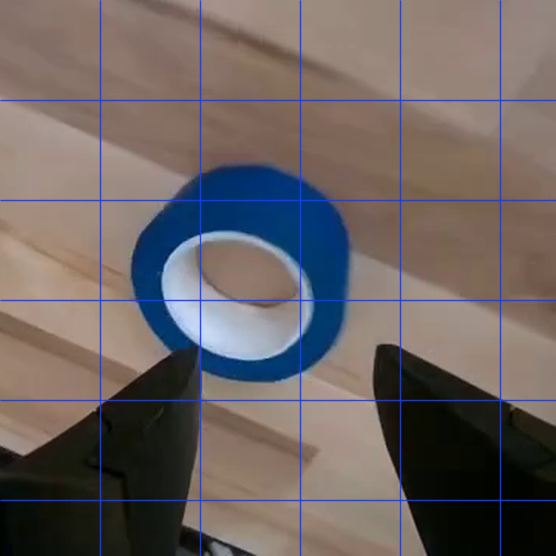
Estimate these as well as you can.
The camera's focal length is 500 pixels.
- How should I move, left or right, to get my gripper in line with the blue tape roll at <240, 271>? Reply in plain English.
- Confirmed: left.
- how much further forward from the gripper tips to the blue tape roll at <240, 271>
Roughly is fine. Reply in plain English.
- Roughly 63mm ahead of the tips.
